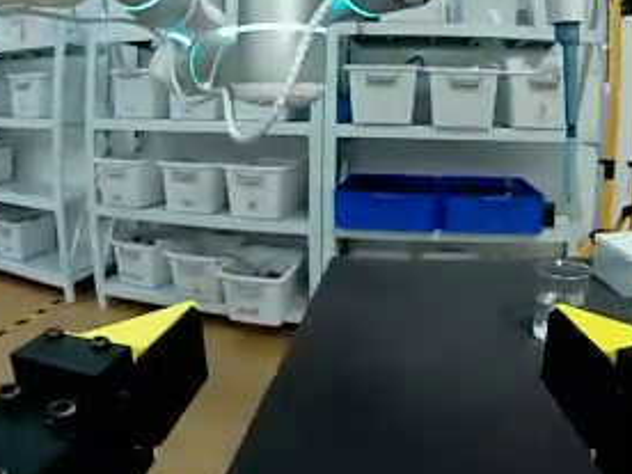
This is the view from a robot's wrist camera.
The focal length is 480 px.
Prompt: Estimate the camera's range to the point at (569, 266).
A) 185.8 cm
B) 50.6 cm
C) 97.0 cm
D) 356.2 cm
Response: B) 50.6 cm

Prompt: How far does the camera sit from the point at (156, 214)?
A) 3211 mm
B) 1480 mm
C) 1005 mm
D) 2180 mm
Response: D) 2180 mm

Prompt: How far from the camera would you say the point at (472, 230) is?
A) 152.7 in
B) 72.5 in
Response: B) 72.5 in

